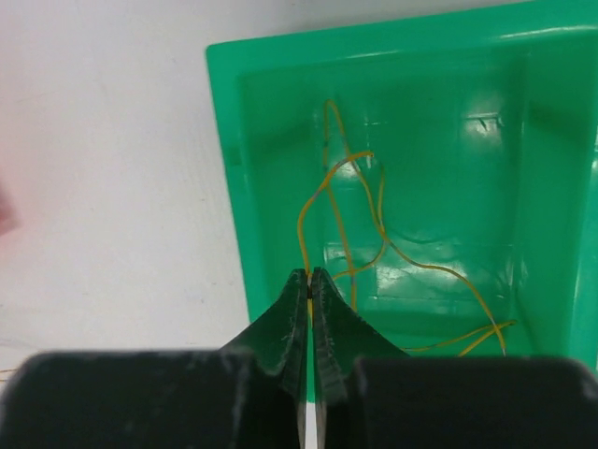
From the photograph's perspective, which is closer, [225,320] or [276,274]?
[276,274]

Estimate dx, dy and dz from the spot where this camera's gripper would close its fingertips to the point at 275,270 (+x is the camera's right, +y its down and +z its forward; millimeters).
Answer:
(-14, -1, 11)

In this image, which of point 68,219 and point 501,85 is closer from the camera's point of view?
point 501,85

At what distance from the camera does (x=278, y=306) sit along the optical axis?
10.3 cm

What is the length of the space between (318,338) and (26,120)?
264mm

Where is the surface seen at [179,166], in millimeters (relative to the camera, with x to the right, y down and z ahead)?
(-69, -34, 238)

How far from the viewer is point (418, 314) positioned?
0.723ft

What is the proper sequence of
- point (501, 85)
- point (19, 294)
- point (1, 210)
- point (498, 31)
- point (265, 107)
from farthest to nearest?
point (19, 294) > point (1, 210) > point (501, 85) > point (265, 107) > point (498, 31)

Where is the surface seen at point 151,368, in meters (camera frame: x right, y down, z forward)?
(-0.012, 0.012, 0.033)

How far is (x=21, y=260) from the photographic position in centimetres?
30.5

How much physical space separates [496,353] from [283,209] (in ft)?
0.468

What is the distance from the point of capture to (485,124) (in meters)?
0.179

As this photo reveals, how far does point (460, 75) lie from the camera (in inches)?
6.93

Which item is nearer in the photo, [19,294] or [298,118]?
[298,118]

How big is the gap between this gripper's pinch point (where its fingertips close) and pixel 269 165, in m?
0.044

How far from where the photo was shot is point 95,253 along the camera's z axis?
281mm

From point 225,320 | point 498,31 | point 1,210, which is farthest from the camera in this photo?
point 1,210

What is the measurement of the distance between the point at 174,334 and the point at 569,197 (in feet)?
0.820

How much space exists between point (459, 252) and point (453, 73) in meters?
0.086

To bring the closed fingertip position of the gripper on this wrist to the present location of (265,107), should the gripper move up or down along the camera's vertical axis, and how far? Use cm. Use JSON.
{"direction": "up", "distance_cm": 6.2}

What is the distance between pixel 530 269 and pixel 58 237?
29.3 centimetres

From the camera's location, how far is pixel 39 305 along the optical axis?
316 mm

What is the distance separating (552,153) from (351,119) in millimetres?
89

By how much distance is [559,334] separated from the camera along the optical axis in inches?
5.46

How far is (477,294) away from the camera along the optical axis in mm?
205

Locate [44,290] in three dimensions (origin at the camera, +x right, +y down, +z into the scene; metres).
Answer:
(-0.192, 0.050, 0.309)

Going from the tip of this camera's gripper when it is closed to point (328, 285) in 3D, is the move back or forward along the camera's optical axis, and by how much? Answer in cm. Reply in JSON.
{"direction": "back", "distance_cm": 3.0}
